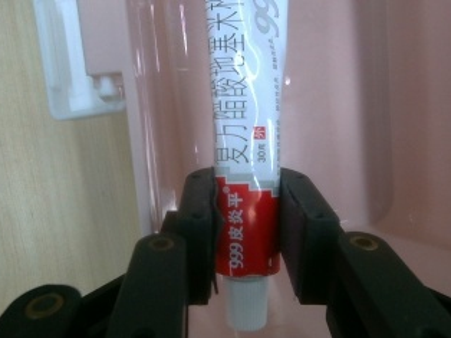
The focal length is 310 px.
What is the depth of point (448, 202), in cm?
16.8
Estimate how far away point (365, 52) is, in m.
0.206
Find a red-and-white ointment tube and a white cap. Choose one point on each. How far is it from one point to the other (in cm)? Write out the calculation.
Red-and-white ointment tube: pixel (246, 166), depth ~ 7.7 cm
White cap: pixel (247, 305), depth ~ 9.1 cm
Gap in the image plane ~ 4.0 cm
Depth gap = 9.1 - 7.7 = 1.4 cm
Distance = sqrt(gap in the image plane**2 + depth gap**2) = sqrt(4.0**2 + 1.4**2) = 4.2 cm
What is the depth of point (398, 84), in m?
0.195
